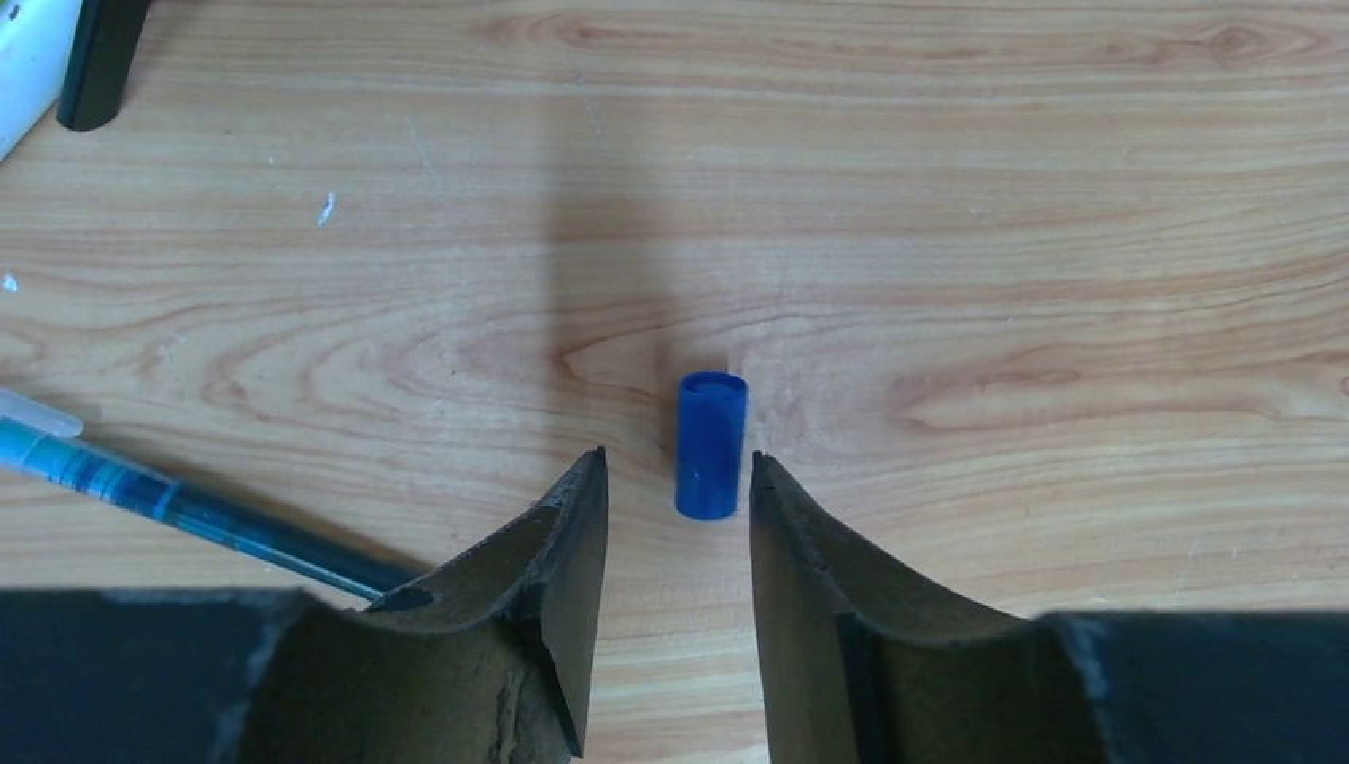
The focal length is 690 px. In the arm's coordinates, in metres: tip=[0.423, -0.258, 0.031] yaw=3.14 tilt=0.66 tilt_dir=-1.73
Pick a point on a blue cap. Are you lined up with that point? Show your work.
Blue cap: pixel (715, 390)
Going straight down, the gripper lands at: (674, 452)
Gap right in the image ≈ 0.008 m
Gap up in the image ≈ 0.015 m
Image right, in the arm's axes = (cos(yaw), sin(yaw)) = (cos(3.14), sin(3.14)) = (-1.000, 0.002)
Image up, in the arm's axes = (-sin(yaw), cos(yaw)) = (-0.002, -1.000)
Move = gap right · image right + gap up · image up = 0.008 · (-1.000, 0.002) + 0.015 · (-0.002, -1.000) = (-0.008, -0.015) m
New position = tip + move = (0.423, -0.258) + (-0.008, -0.015) = (0.415, -0.273) m
Length of the move = √((-0.008)² + (-0.015)²) = 0.017 m
Lined up (within 0.02 m)? 0.017 < 0.02, so yes
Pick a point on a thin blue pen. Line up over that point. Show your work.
Thin blue pen: pixel (43, 452)
Going straight down, the gripper lands at: (674, 452)
Gap right in the image ≈ -0.131 m
Gap up in the image ≈ 0.005 m
Image right, in the arm's axes = (cos(yaw), sin(yaw)) = (cos(3.14), sin(3.14)) = (-1.000, 0.002)
Image up, in the arm's axes = (-sin(yaw), cos(yaw)) = (-0.002, -1.000)
Move = gap right · image right + gap up · image up = -0.131 · (-1.000, 0.002) + 0.005 · (-0.002, -1.000) = (0.131, -0.005) m
New position = tip + move = (0.423, -0.258) + (0.131, -0.005) = (0.554, -0.263) m
Length of the move = √(0.131² + (-0.005)²) = 0.131 m
Lined up already (within 0.02 m)? 0.131 ≥ 0.02, so no
